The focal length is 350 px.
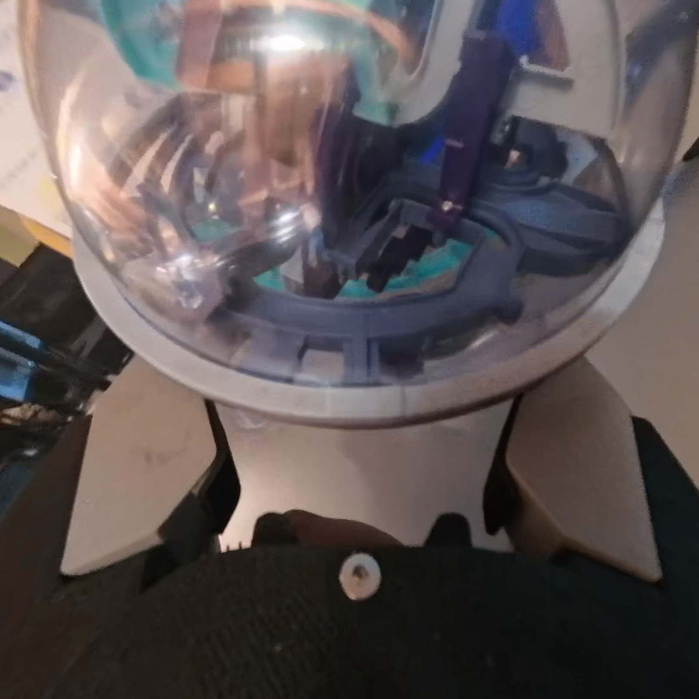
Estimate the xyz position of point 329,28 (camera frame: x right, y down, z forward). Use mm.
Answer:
(-3, -57, 59)

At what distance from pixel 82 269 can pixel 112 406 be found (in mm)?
36

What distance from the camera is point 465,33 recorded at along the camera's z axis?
0.193 ft

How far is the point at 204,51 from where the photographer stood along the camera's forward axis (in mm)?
62

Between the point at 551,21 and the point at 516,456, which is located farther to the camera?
the point at 516,456

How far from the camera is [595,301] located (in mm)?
83

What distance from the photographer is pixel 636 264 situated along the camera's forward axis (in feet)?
0.275

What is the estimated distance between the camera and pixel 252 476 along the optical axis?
0.278 m

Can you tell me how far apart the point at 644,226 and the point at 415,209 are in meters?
0.064

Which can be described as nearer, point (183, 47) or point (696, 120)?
point (183, 47)

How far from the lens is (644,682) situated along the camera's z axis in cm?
4.1

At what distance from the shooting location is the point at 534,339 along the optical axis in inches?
3.11

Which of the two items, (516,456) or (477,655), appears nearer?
(477,655)

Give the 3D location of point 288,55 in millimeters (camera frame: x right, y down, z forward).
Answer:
(-11, -53, 60)

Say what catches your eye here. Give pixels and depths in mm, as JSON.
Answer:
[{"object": "maze ball", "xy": [354, 154], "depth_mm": 66}]

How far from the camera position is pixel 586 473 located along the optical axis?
67mm

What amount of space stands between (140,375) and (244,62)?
0.077 m

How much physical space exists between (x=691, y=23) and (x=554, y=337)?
0.069 m
